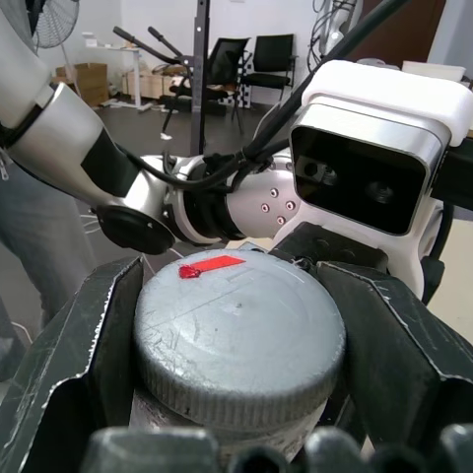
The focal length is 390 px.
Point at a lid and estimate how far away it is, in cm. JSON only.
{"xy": [238, 335], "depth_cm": 7.6}
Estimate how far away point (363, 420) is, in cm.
7.4
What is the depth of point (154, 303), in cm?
8.2
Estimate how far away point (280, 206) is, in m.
0.256
